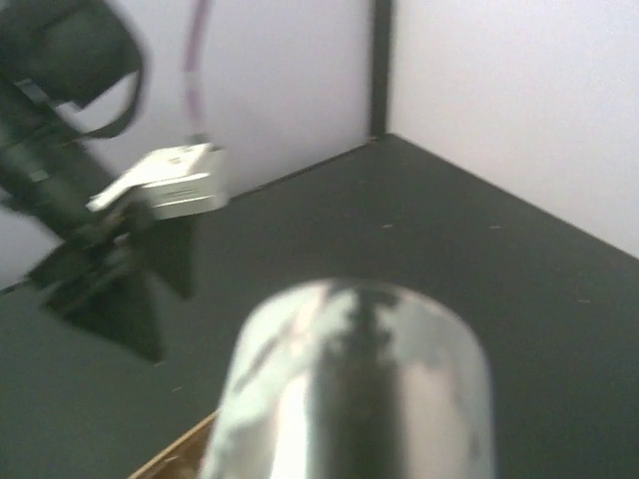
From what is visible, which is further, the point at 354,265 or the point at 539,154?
the point at 539,154

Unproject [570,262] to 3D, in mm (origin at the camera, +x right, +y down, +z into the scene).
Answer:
(305, 29, 514)

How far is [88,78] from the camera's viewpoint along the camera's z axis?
0.26 m

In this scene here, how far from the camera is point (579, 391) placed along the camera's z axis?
38.6 cm

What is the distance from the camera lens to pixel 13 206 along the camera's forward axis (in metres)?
0.27

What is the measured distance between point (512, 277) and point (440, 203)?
16.5 centimetres

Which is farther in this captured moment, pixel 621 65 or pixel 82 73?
pixel 621 65

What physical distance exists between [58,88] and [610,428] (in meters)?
0.48

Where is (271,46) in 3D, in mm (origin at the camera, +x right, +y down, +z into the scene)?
(-72, -289, 648)

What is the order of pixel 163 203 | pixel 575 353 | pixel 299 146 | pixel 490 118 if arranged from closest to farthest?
1. pixel 163 203
2. pixel 575 353
3. pixel 490 118
4. pixel 299 146

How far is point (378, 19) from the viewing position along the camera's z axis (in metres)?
0.71

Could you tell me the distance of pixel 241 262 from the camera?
54.5 cm

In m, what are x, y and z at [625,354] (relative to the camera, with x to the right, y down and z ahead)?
(0.301, 0.113, 0.413)

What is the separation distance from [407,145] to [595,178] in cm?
31.0

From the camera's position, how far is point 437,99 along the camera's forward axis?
2.290 feet

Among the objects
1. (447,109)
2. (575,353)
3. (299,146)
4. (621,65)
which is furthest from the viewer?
(299,146)

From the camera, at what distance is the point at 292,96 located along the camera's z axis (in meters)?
0.71

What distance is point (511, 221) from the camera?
58.1cm

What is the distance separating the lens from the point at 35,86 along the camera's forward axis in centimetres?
25.6

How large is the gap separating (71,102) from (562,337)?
18.51 inches

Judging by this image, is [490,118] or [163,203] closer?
[163,203]

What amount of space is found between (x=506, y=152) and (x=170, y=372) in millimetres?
535

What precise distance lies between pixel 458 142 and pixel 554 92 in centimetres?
17.9
